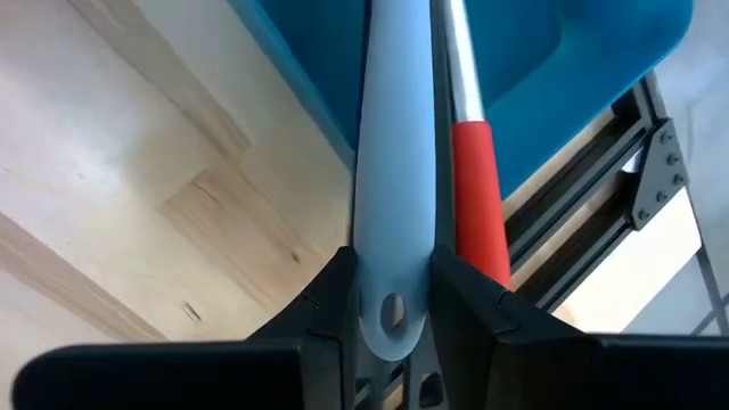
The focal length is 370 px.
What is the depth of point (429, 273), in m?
0.097
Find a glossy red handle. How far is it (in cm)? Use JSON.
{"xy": [480, 220], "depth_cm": 14.5}
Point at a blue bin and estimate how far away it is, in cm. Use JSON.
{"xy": [565, 51], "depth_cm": 23.2}
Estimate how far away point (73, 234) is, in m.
0.168
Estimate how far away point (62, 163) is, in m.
0.161
